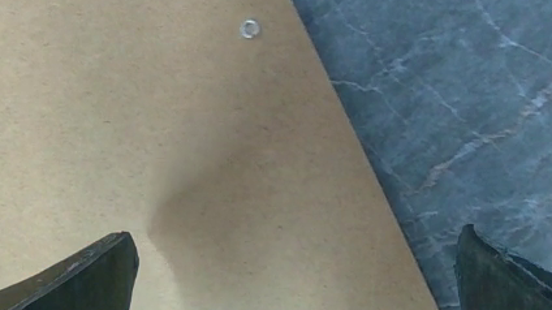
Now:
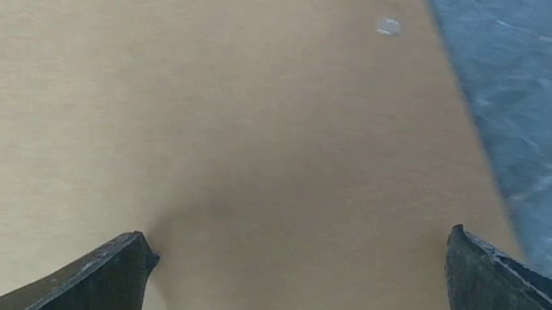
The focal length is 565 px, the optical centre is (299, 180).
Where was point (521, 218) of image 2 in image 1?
[444, 187]
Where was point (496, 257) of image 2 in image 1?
on the gripper
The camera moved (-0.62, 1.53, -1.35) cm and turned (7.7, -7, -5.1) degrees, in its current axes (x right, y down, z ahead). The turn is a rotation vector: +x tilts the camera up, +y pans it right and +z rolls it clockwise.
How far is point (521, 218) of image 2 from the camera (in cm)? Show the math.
In image 1: (444, 187)
Lens distortion: small
Corrected for the turn = (444, 187) rotated by (-7.7, 7, 5.1) degrees = (518, 282)
Disparity in y = 282 - 218 = 64 px
Pixels from centre = 282 - 180 = 102 px
Depth = (focal length * move down - pixels from centre * move ahead) / disparity = (565 * 1.53 - 102 * (-1.35)) / 64 = (864.45 - (-137.7)) / 64 = 1002.15 / 64 = 15.7 cm
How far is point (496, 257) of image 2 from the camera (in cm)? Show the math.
In image 1: it moves with the camera, so can't triangulate
Estimated depth ~ 11.9 cm
